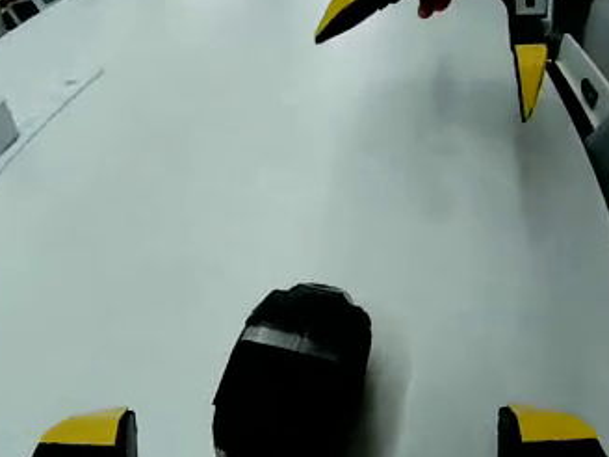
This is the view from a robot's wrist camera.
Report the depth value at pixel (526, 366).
18.4 cm
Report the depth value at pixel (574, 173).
28.4 cm
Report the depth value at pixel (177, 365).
19.9 cm
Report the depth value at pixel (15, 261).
24.9 cm
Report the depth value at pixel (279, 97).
36.4 cm
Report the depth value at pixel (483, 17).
53.8 cm
